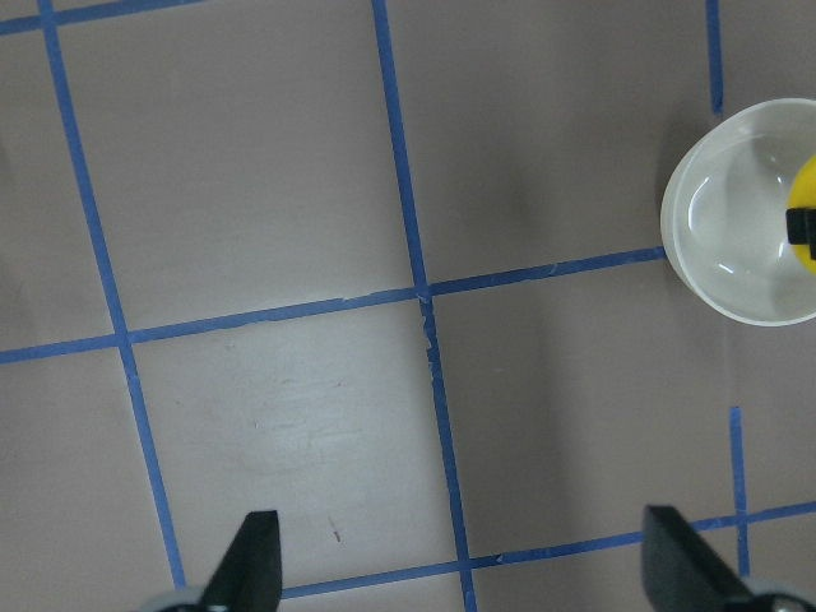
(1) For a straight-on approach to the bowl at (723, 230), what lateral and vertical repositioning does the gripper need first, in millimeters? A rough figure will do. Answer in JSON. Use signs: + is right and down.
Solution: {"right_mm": 228, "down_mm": -84}
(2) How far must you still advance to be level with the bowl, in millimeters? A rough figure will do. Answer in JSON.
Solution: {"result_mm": 313}
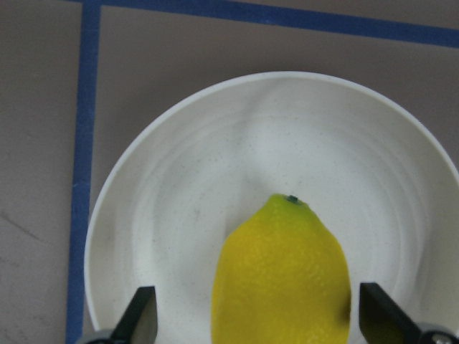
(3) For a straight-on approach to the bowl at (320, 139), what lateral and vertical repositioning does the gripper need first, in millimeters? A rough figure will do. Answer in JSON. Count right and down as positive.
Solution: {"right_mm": 37, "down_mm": -73}
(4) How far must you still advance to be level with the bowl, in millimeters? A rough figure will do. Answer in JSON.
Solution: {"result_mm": 30}
